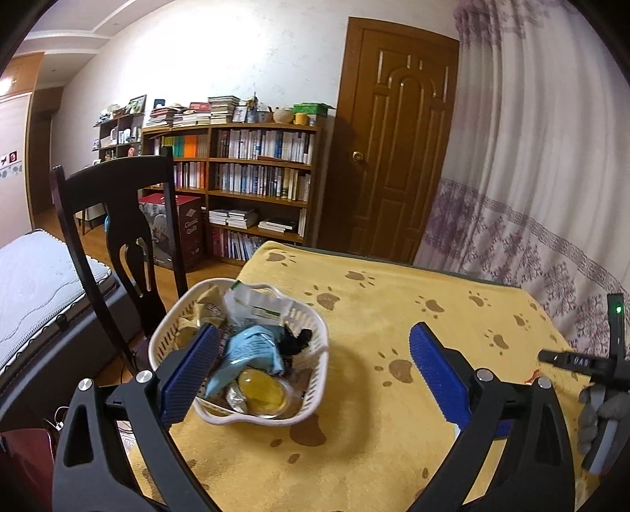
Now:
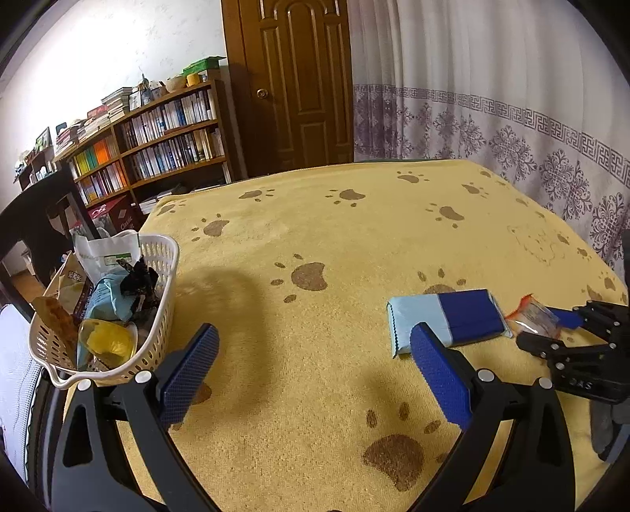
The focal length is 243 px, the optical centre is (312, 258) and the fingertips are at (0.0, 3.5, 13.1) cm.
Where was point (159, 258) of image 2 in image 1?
[294, 321]
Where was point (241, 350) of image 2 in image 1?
[350, 414]
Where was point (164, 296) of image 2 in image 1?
[325, 369]
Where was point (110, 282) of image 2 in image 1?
[270, 339]
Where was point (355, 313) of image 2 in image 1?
[429, 406]
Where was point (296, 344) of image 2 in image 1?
[388, 417]
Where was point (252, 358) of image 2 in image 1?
[358, 421]
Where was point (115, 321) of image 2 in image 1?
[262, 370]
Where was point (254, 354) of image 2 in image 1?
[360, 419]
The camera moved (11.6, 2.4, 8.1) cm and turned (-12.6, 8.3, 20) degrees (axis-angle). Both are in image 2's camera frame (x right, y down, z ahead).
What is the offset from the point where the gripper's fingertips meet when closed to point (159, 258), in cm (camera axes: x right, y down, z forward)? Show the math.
Match in image 1: (294, 321)
Lens distortion: too large to triangulate
Estimated depth ≈ 21.9 cm
Right of the camera ≈ -16.2 cm
Down from the camera ≈ 0.1 cm
From the fingertips = (right, down, depth) − fingertips = (-16.2, 0.1, 21.9) − (0.0, 3.5, 13.1) = (-16.2, -3.4, 8.8) cm
Would the fingertips close on that exact spot? no
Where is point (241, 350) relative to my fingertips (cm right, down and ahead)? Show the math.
Match in image 1: (350, 414)
Lens distortion: too large to triangulate
Estimated depth ≈ 18.9 cm
Right of the camera ≈ -6.1 cm
Down from the camera ≈ 7.8 cm
From the fingertips = (right, down, depth) − fingertips = (-6.1, 7.8, 18.9) − (0.0, 3.5, 13.1) = (-6.1, 4.3, 5.8) cm
Would the fingertips close on that exact spot? no
